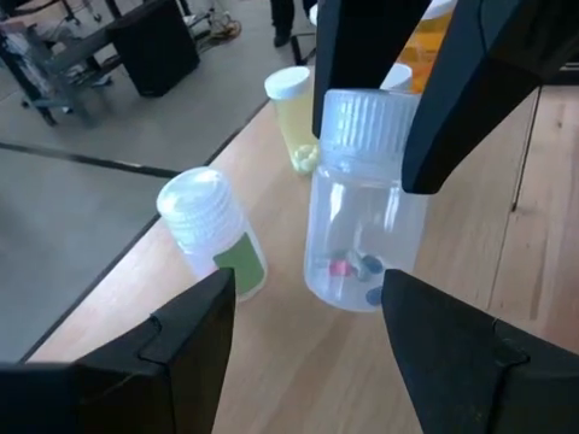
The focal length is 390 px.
shift to point the jaws at the yellowish bottle (centimetres; count left and up as positive): (0, 4)
depth at the yellowish bottle (centimetres): 23
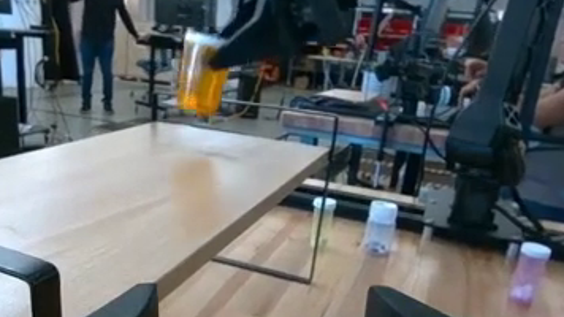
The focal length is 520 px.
shift to point the jaws at the orange bottle at (201, 75) (centimetres; count left and up as positive): (3, 2)
depth at the orange bottle at (201, 75) (centimetres): 47
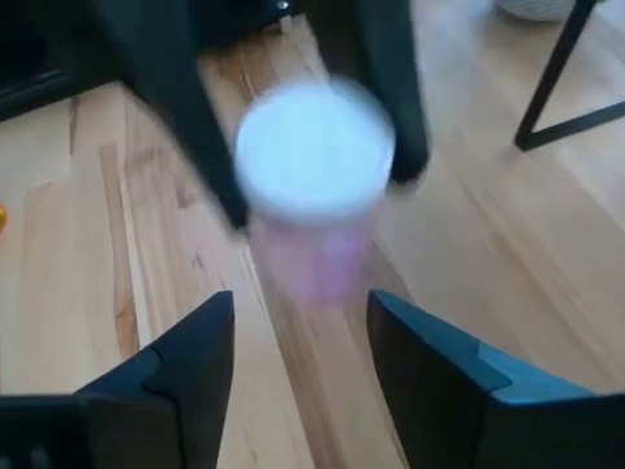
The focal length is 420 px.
depth at the bottle at (314, 196) (centimetres): 9
